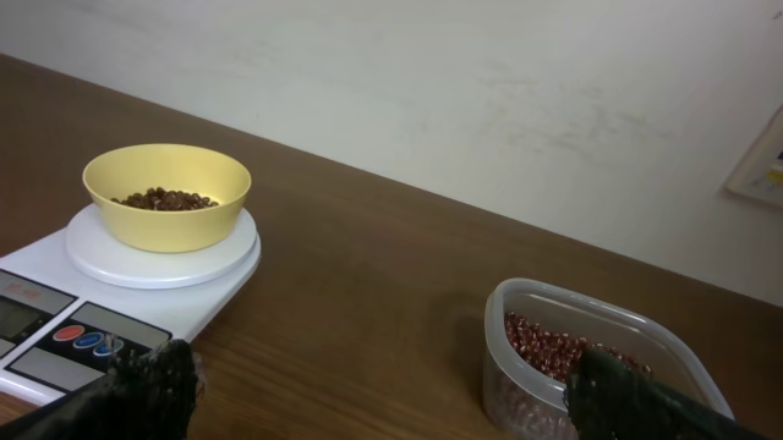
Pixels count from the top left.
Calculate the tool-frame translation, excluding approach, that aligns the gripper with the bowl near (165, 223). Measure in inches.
6.3 in left; 1.9 in down
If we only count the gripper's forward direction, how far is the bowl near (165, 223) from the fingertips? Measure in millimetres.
181 mm
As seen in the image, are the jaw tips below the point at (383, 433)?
no
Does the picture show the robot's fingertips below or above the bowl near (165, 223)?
below
